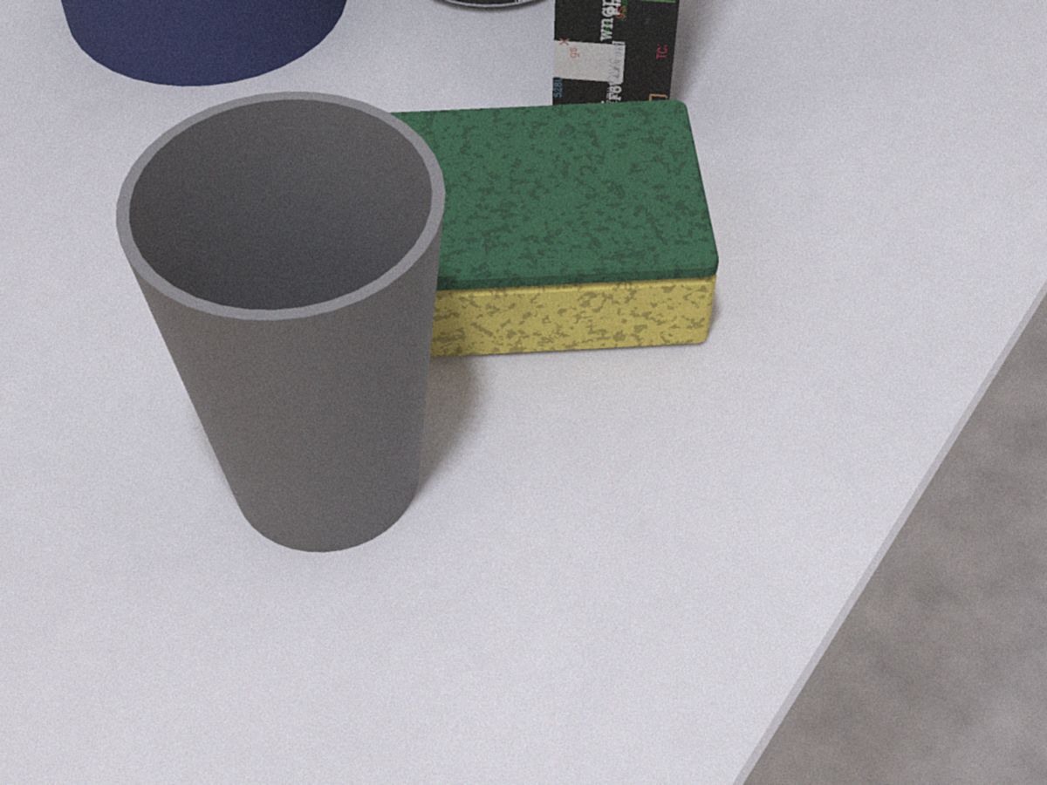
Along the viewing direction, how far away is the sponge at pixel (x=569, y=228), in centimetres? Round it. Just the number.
45
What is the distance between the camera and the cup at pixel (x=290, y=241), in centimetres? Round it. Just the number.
41
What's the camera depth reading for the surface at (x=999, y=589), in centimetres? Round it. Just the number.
148
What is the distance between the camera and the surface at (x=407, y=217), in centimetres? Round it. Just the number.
38
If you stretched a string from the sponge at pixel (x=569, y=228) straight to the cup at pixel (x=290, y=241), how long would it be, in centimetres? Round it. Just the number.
9
